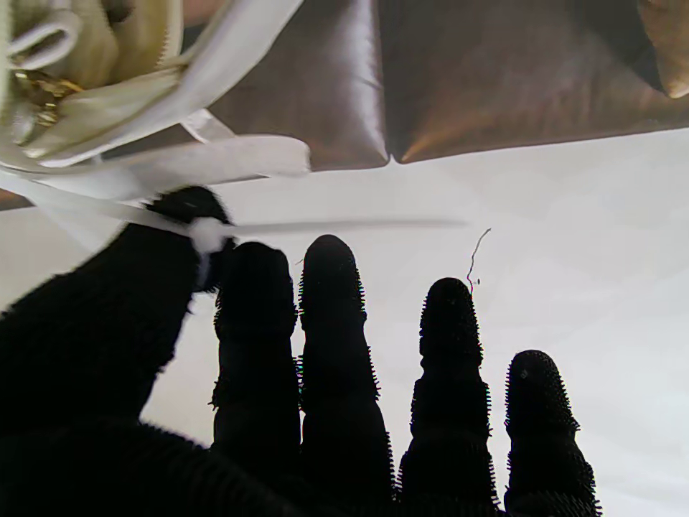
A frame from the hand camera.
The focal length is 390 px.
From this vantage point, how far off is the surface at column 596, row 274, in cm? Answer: It's roughly 41.5 centimeters from the lens.
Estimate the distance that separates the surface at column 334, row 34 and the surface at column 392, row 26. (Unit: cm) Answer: Around 6.4 centimeters.
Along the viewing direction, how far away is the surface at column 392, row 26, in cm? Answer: Roughly 41.4 centimeters from the viewpoint.
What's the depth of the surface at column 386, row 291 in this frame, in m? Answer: Roughly 0.486 meters from the viewpoint.
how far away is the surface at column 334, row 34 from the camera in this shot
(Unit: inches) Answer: Roughly 17.0 inches from the viewpoint.
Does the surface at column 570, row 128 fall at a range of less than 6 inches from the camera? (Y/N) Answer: N.
